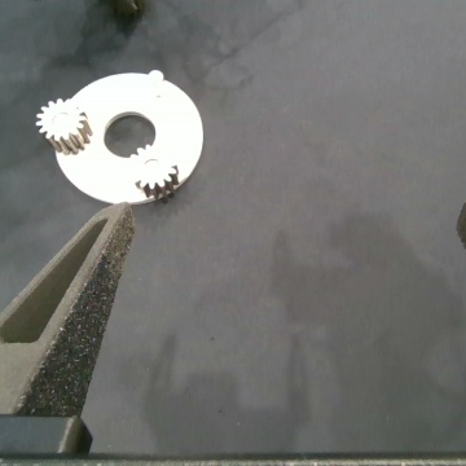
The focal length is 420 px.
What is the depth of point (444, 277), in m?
0.389
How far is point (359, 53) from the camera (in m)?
0.456
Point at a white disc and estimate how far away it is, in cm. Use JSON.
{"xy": [126, 95], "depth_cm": 40.7}
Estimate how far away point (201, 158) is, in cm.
40.6
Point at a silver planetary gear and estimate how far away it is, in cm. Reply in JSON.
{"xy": [62, 122], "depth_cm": 38.0}
